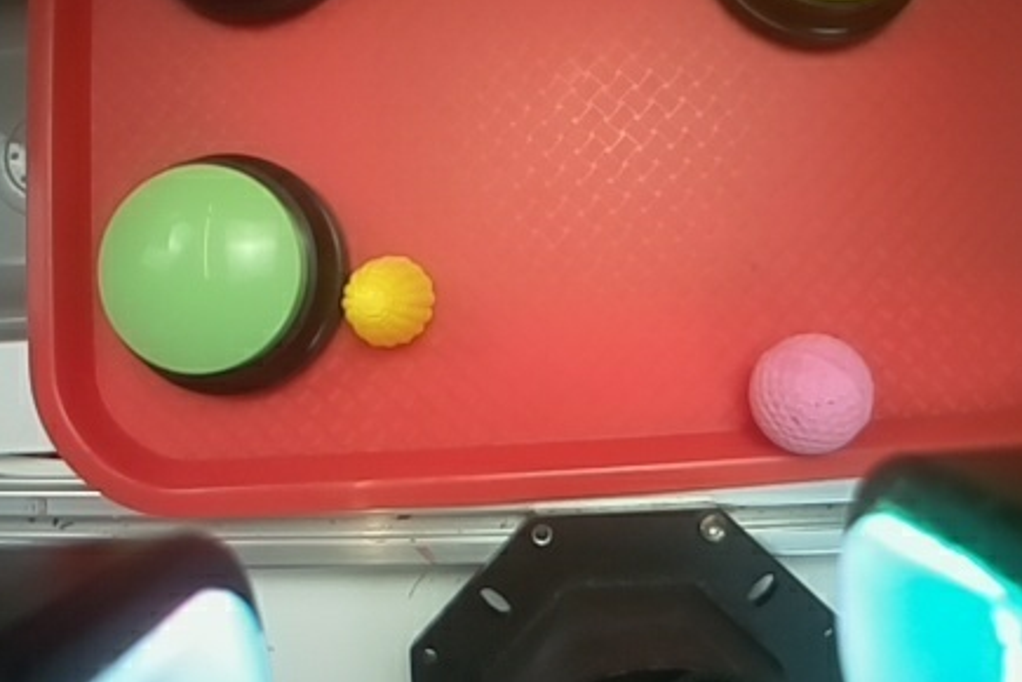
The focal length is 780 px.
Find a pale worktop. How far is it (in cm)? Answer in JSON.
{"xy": [355, 673], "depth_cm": 28.8}
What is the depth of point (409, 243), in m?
0.292
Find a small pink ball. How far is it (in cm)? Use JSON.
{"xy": [811, 391], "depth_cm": 26.2}
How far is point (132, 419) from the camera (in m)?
0.288
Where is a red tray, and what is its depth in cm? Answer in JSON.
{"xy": [553, 128], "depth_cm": 29.4}
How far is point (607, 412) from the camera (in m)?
0.290
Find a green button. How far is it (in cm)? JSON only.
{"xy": [207, 266], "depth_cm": 25.4}
